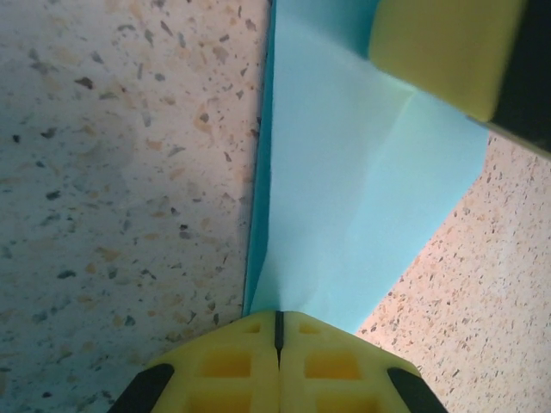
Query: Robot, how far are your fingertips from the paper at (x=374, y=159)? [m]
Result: 0.058 meters
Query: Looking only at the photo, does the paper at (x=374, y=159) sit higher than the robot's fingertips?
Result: yes
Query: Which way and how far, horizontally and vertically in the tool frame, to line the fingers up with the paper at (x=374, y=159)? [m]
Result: 0.029 meters right, 0.038 meters up
